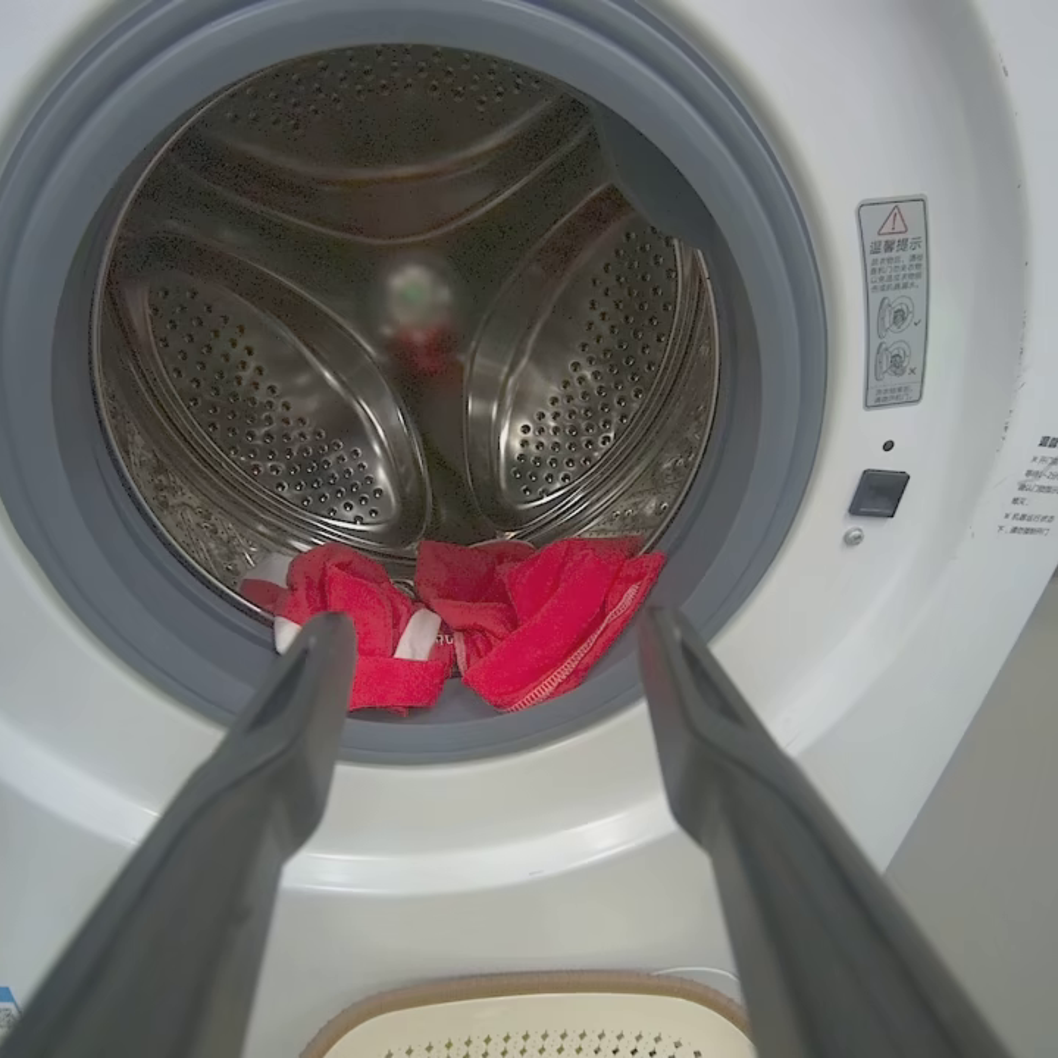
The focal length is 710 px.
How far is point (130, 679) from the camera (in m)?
0.33
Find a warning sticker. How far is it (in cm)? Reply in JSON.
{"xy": [895, 244], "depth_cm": 26.5}
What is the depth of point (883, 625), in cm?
34.7
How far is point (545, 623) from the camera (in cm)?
38.3
